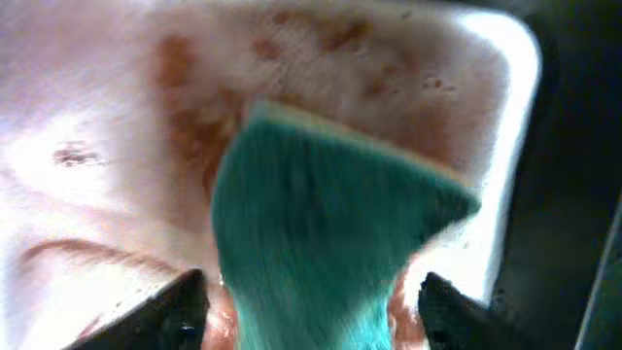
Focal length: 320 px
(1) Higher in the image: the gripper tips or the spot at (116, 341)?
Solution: the gripper tips
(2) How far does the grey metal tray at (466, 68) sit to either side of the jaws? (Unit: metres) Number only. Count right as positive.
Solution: +0.051
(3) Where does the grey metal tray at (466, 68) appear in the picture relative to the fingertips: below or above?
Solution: above
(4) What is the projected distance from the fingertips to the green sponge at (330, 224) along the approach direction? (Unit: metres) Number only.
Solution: 0.016
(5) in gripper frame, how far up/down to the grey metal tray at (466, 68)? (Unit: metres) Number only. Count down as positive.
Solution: -0.059
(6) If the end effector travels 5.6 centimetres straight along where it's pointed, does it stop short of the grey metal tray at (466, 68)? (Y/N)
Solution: N
